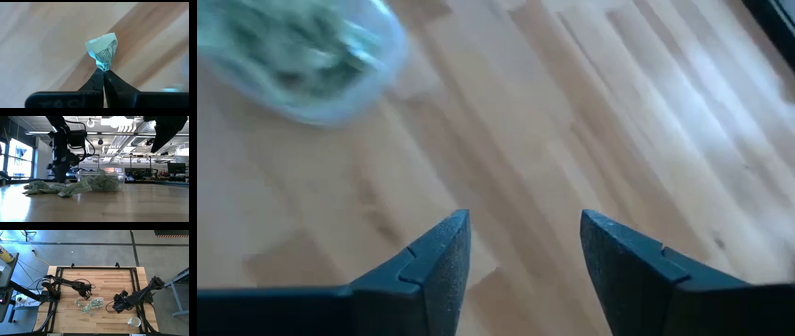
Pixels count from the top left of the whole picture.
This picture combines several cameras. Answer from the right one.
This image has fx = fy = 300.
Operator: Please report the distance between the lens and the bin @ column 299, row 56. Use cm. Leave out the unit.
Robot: 19.9
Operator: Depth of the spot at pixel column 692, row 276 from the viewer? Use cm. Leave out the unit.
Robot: 6.1
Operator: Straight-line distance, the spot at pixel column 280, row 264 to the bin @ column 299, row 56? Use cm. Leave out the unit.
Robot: 13.6
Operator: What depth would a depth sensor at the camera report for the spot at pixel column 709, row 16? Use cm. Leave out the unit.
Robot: 33.7
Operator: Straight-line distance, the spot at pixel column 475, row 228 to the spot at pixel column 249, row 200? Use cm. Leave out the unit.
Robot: 15.0
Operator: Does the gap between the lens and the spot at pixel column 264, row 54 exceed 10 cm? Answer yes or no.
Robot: Yes
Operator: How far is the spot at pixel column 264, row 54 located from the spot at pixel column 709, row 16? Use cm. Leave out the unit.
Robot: 42.4
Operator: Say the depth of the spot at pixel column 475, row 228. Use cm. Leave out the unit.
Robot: 22.7
